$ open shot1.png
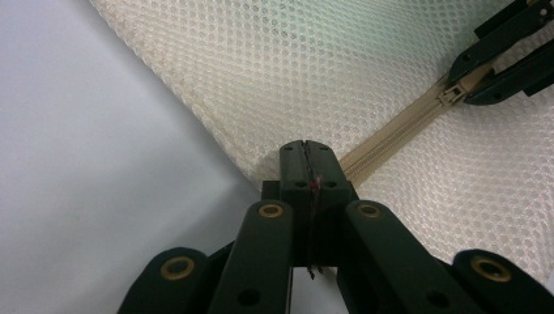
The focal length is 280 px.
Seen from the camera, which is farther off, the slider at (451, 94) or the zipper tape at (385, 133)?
slider

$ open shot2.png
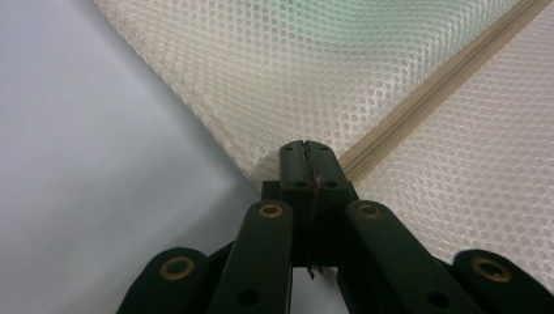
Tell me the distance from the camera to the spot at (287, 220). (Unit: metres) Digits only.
0.066

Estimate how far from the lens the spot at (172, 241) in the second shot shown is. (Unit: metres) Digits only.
0.102

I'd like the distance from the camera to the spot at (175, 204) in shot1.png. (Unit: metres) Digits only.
0.107

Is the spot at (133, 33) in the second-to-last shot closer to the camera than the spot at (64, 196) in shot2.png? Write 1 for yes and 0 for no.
0

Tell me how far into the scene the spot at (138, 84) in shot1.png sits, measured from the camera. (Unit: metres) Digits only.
0.122

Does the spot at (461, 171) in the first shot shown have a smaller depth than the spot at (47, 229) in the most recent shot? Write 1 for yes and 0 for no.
0

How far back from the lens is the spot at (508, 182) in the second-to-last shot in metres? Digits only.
0.120

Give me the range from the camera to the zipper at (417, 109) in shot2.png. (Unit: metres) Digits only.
0.128

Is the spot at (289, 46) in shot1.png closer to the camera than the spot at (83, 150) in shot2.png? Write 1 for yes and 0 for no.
0

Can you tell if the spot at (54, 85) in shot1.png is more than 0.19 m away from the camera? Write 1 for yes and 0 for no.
0

